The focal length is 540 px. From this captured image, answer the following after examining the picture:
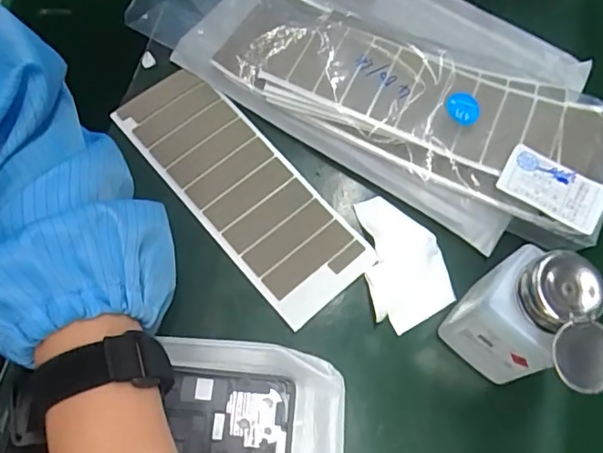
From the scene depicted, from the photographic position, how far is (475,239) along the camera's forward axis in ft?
1.270

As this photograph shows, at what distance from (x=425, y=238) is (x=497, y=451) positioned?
14.2 cm

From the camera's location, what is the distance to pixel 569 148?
1.287 feet

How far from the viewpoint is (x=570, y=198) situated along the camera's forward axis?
0.378 m

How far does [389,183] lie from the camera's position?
396mm

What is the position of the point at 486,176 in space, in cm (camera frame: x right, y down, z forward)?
(12.9, -3.5, 38.5)

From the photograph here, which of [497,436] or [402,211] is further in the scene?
[402,211]

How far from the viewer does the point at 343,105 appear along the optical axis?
0.397m

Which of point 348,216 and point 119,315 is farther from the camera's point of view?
point 348,216

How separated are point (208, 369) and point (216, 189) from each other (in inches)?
5.01

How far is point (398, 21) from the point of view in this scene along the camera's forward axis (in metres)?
0.444

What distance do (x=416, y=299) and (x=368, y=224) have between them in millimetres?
63

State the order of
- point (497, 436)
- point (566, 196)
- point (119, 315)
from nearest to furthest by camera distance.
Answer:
1. point (119, 315)
2. point (497, 436)
3. point (566, 196)

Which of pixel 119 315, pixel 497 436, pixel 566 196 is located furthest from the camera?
pixel 566 196

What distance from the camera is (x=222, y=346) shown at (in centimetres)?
34.6

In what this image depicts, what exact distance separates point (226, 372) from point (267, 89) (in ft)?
0.677

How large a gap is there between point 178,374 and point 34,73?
192 millimetres

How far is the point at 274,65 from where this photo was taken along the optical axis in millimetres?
398

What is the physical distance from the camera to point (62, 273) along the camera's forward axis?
0.814ft

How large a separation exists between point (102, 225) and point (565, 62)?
0.378 m

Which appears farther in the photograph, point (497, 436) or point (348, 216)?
point (348, 216)

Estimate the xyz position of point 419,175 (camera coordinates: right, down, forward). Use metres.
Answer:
(0.084, -0.036, 0.390)

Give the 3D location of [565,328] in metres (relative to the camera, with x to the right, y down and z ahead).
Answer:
(0.127, 0.049, 0.266)
